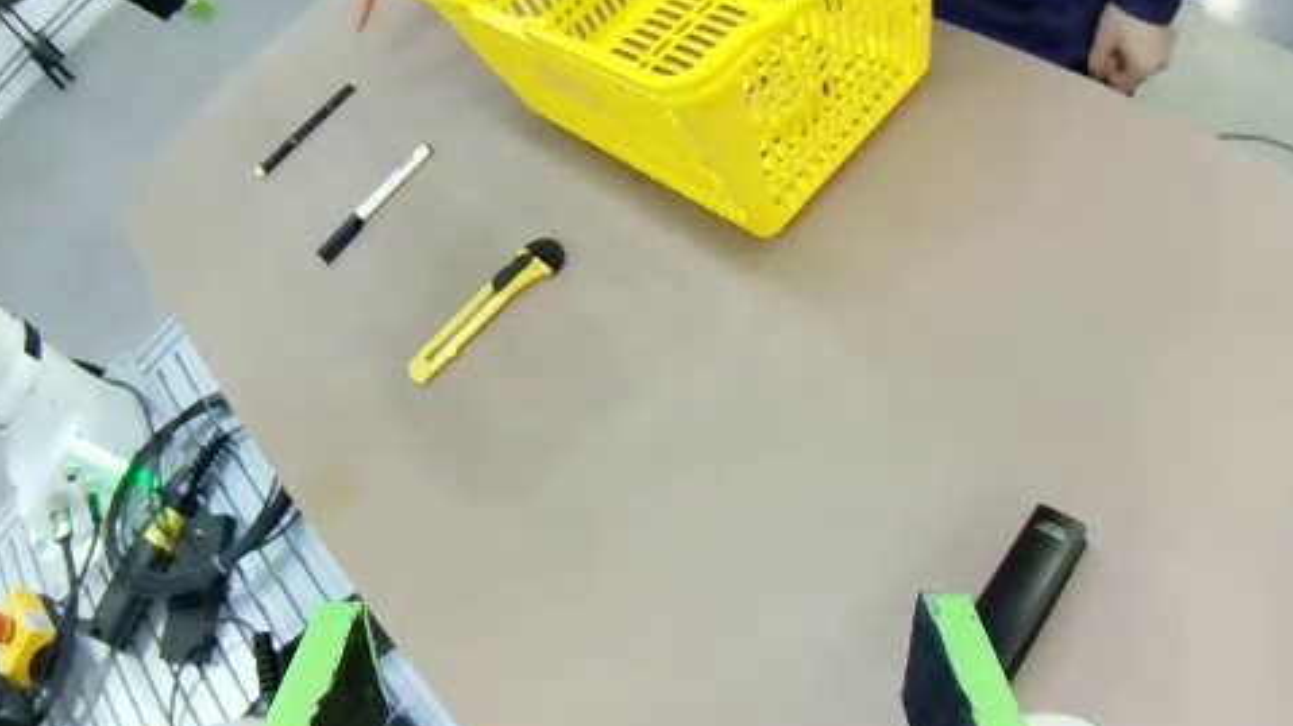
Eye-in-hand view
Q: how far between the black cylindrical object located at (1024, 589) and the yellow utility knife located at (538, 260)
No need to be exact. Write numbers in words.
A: Forty-two centimetres
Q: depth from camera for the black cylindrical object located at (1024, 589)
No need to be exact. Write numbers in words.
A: Forty-four centimetres
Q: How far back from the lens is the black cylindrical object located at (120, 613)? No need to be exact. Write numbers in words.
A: Eighty-five centimetres
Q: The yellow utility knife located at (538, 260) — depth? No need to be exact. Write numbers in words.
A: Seventy-one centimetres
